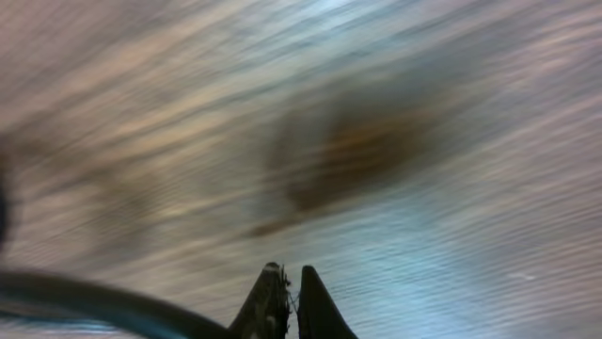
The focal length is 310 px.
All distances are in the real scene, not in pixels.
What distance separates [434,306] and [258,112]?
105 millimetres

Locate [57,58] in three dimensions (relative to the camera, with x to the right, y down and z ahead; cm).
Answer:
(-9.9, -4.5, 12.4)

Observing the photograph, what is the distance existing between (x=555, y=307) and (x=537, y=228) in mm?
34

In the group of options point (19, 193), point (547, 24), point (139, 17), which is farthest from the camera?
point (19, 193)

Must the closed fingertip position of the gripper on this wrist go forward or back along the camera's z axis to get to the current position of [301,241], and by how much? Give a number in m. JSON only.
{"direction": "forward", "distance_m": 0.031}

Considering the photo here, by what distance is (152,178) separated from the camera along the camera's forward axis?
0.426ft

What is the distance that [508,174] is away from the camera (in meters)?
0.106

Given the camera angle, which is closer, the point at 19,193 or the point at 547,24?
the point at 547,24

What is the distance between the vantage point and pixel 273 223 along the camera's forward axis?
126 millimetres

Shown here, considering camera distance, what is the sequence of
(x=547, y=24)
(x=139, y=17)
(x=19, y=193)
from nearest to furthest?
(x=547, y=24)
(x=139, y=17)
(x=19, y=193)

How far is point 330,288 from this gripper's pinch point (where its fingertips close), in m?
0.040

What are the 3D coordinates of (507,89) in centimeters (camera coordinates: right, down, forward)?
(6.9, -2.6, 10.0)

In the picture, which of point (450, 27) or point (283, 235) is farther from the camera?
point (283, 235)

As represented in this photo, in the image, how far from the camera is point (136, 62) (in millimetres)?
119

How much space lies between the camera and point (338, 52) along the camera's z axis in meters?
0.106

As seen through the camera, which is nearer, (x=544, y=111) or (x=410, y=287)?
(x=544, y=111)

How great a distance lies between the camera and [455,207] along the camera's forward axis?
0.368 ft

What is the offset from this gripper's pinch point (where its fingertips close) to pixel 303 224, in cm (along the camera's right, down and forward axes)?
(0.2, -1.2, 2.9)

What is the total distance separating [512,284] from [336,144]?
0.283 ft

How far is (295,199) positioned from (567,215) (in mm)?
97

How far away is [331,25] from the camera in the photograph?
0.342 ft

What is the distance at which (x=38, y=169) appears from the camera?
0.454ft

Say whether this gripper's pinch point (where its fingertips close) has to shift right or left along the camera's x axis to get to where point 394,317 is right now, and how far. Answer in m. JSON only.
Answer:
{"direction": "right", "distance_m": 0.040}

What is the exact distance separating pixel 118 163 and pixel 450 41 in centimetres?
13.7

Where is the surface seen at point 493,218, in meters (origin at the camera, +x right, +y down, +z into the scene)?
(0.071, 0.019, 0.111)

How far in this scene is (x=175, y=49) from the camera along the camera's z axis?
4.53 inches

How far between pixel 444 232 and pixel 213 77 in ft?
0.345
